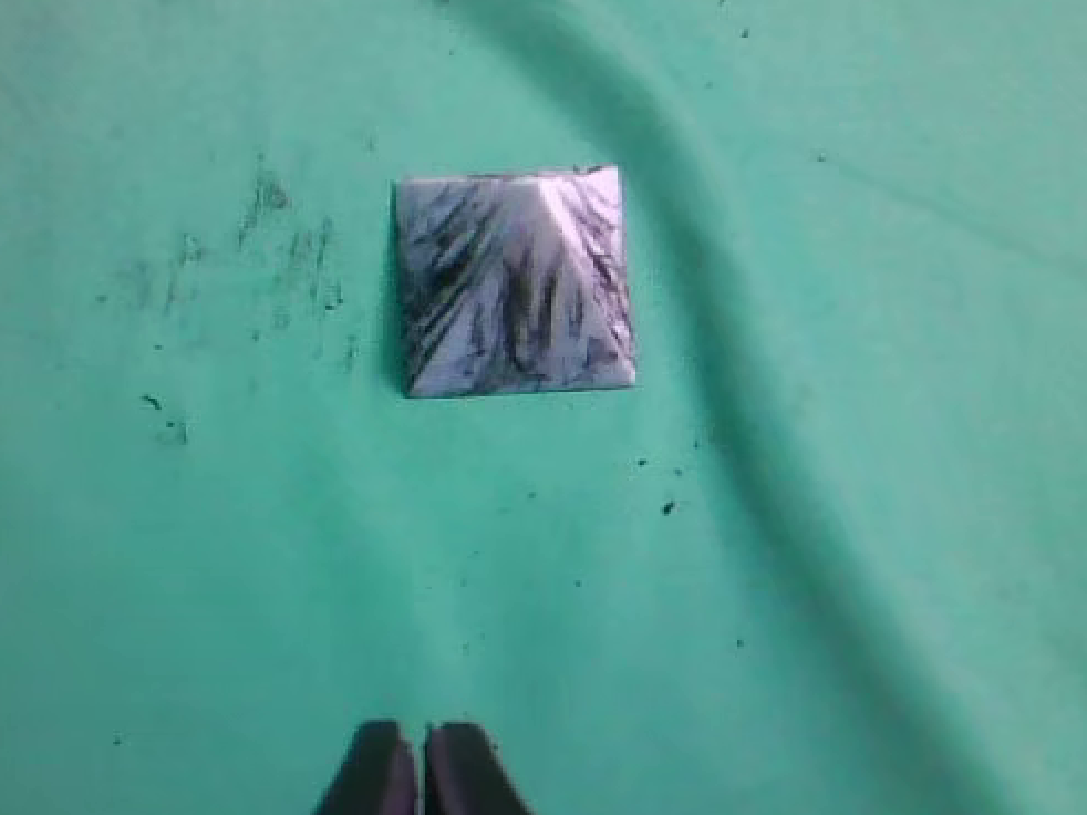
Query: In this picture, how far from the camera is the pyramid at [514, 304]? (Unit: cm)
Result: 28.1 cm
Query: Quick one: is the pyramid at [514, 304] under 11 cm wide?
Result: yep
